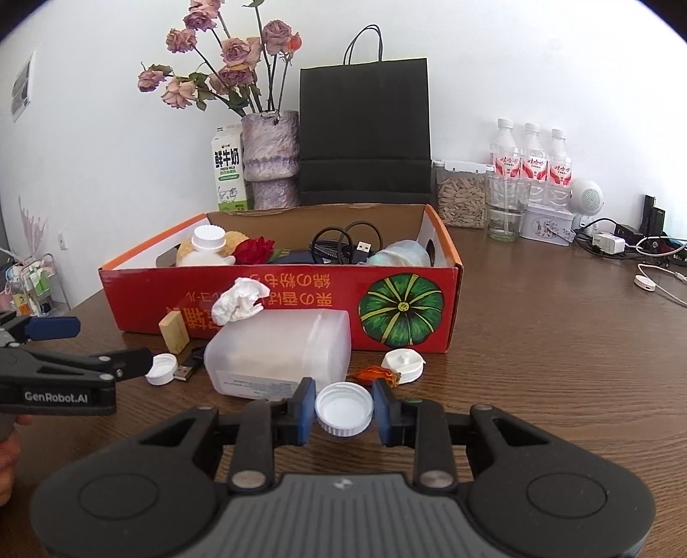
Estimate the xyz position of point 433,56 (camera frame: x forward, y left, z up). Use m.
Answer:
(0.494, -0.188, 0.531)

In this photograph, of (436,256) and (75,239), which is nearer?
(436,256)

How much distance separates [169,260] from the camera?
351 millimetres

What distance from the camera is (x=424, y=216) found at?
397 millimetres

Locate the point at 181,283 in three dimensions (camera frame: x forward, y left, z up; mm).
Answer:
(234, 131, 22)

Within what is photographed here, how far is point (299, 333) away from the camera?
0.189 m

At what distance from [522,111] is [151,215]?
42.29 inches

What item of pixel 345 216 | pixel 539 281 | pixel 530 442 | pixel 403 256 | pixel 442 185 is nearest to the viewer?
pixel 530 442

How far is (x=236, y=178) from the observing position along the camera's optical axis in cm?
65.0

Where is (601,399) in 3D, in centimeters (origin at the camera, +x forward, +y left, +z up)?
(17.1, -18.8, -6.5)

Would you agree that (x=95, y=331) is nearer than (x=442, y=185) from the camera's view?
Yes

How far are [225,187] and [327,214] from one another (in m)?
0.379

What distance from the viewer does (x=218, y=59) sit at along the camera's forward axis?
0.583 meters

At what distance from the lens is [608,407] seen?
0.163 m

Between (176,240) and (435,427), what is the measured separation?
39.7cm

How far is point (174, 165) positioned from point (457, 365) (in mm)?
919

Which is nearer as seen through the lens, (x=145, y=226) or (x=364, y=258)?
(x=364, y=258)

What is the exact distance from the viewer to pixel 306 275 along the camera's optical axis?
0.215 m

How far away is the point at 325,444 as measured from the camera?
0.555 ft

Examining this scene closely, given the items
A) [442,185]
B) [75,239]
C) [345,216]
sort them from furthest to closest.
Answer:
[75,239]
[442,185]
[345,216]

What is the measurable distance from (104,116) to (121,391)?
1.134m

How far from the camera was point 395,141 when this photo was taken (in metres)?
0.516

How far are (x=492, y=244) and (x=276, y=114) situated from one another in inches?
18.64
